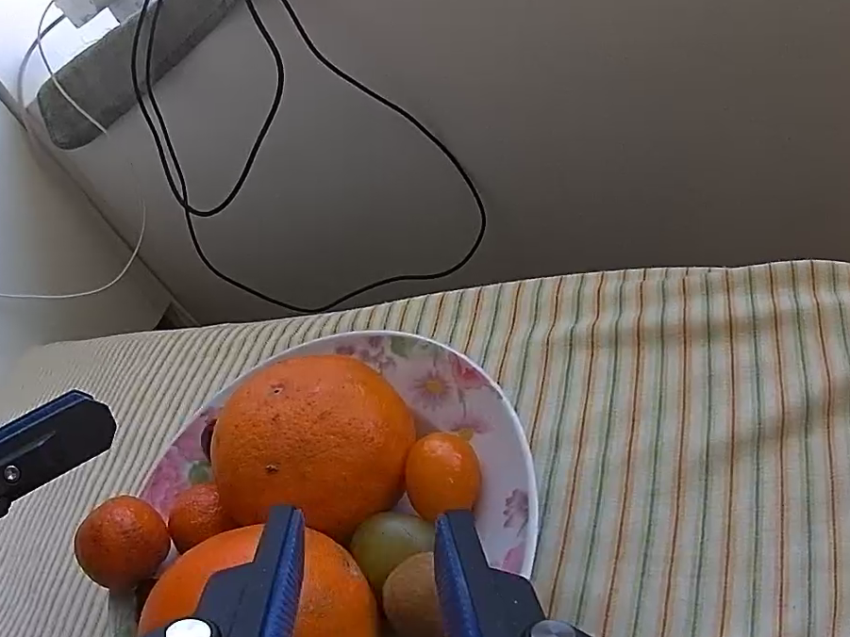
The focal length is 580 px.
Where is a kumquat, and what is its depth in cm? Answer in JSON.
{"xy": [442, 476], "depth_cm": 17.4}
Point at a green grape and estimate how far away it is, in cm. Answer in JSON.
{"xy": [393, 542], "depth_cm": 16.9}
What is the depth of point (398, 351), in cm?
22.6
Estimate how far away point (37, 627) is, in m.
0.272
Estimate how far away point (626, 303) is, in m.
0.219
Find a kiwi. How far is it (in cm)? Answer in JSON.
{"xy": [417, 603], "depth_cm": 15.0}
